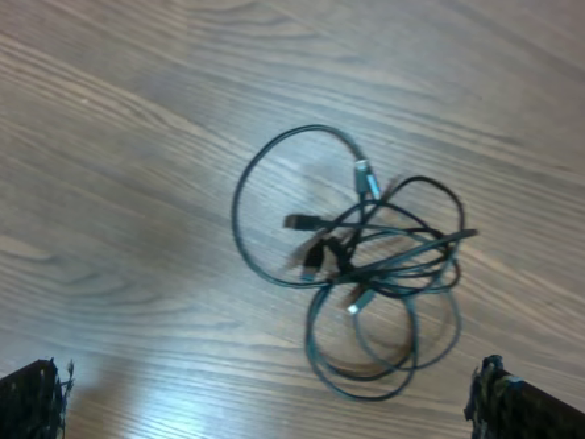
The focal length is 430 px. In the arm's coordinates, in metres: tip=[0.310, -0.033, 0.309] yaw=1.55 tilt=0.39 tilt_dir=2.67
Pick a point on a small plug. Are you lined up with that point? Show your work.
Small plug: at (295, 222)
Where the gripper would land: (212, 233)
Gap right in the image ≈ 0.081 m
Gap up in the image ≈ 0.011 m
Image right, in the arm's axes = (cos(yaw), sin(yaw)) = (cos(1.55), sin(1.55)) = (0.021, 1.000)
Image up, in the arm's axes = (-sin(yaw), cos(yaw)) = (-1.000, 0.021)
Move = gap right × image right + gap up × image up = 0.081 × (0.021, 1.000) + 0.011 × (-1.000, 0.021) = (-0.009, 0.081) m
Goal = tip + move = (0.310, -0.033) + (-0.009, 0.081) = (0.301, 0.048) m
Length of the move = √((-0.009)² + 0.081²) = 0.081 m
Lined up (within 0.02 m)? 0.081 ≥ 0.02, so no
